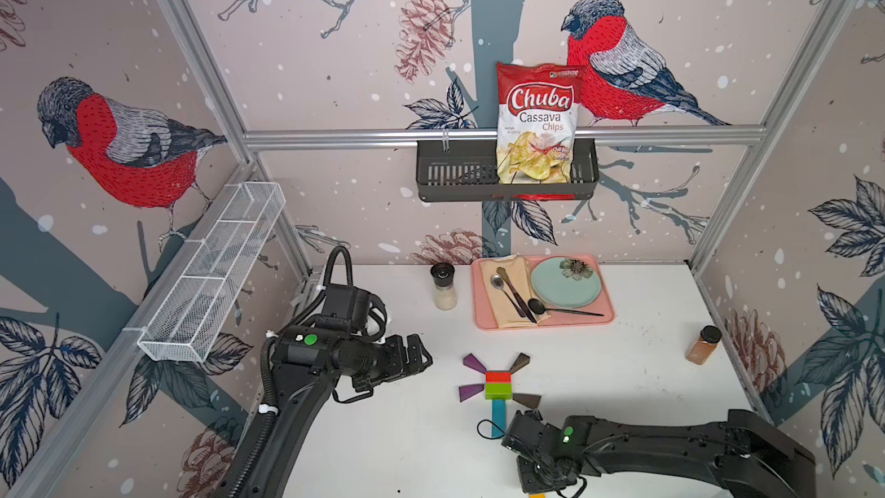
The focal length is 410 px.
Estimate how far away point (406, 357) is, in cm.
66.9
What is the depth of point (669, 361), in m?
1.017
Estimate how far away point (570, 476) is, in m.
0.604
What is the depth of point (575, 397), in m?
0.959
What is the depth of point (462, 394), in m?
0.934
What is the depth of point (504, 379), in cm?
97.1
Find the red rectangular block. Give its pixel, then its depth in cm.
(491, 377), 96.6 cm
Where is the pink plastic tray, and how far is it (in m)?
(523, 292), 1.153 m
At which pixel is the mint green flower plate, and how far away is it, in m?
(555, 282), 1.174 m
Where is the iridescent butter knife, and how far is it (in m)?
(529, 315), 1.106 m
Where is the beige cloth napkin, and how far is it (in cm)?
(505, 314), 110.6 cm
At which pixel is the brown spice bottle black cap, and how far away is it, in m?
(699, 353), 0.976 m
